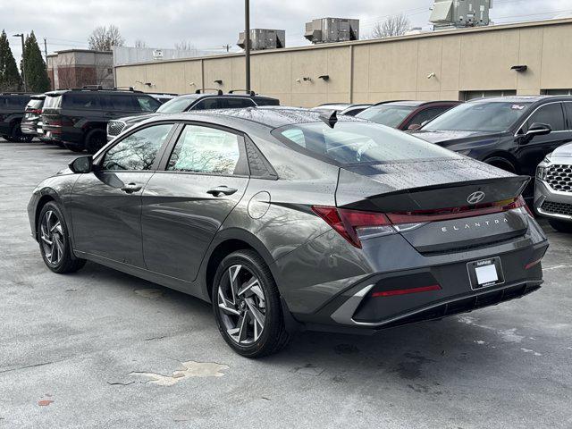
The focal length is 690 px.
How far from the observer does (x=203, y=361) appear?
441cm

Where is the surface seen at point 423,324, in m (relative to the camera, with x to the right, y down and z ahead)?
(1.02, 0.82, 5.11)

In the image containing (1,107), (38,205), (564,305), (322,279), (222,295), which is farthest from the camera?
(1,107)

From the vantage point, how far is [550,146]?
9.66 meters

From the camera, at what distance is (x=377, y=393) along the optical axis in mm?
3930

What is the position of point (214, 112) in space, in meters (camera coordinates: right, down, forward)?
(-0.55, -0.79, 5.31)

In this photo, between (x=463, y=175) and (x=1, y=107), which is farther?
(x=1, y=107)

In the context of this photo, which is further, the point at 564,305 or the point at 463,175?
the point at 564,305

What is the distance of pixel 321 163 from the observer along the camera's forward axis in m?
4.24

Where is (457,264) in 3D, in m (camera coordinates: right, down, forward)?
(0.98, 0.29, 3.93)

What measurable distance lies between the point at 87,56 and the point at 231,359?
67391mm

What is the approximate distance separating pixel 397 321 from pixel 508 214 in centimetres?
112

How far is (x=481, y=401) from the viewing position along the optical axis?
381 cm

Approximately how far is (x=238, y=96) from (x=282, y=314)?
1437cm

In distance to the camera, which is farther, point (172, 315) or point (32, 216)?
point (32, 216)

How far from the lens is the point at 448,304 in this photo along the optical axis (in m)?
3.89

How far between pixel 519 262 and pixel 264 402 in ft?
5.92

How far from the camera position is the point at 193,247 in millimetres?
4785

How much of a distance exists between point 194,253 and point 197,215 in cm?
27

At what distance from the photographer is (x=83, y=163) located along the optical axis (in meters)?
5.95

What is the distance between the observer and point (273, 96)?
36469 mm

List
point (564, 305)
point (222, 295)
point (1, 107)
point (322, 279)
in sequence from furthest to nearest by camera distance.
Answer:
point (1, 107)
point (564, 305)
point (222, 295)
point (322, 279)

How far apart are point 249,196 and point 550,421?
217 cm
